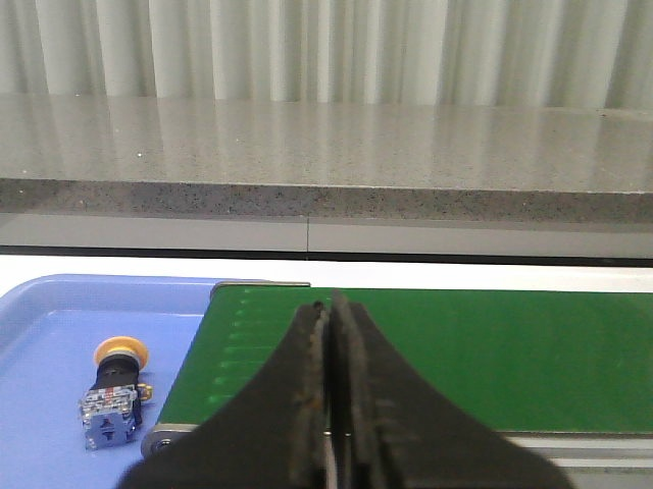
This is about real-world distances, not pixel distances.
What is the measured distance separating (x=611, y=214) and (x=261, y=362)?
1.469 feet

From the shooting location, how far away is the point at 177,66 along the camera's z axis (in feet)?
3.359

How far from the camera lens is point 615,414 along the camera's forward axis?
280mm

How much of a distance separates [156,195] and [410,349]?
1.180 feet

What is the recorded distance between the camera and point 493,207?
1.856 feet

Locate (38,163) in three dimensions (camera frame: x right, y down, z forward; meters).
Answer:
(-0.349, -0.073, 0.614)

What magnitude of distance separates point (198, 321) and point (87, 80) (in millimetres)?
784

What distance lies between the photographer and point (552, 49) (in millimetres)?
1008

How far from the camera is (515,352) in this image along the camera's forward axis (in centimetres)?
33.0

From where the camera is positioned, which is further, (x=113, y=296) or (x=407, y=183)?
(x=407, y=183)

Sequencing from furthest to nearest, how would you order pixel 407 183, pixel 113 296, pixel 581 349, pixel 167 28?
pixel 167 28
pixel 407 183
pixel 113 296
pixel 581 349

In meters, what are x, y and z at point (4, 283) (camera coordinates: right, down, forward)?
(-0.334, 0.062, 0.526)

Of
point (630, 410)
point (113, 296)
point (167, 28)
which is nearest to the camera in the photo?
point (630, 410)

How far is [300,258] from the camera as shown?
60.8 centimetres

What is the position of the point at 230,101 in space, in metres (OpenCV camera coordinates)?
(-0.202, -0.256, 1.049)

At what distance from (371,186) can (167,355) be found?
27.4 cm

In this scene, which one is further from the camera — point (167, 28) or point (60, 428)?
point (167, 28)

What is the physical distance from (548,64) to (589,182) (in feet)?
1.748

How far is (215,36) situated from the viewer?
99.6 cm

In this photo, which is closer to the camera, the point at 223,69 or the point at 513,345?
the point at 513,345

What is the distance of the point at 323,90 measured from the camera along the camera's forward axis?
3.439ft

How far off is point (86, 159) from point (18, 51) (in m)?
0.555

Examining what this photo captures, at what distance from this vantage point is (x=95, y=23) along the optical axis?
3.246ft
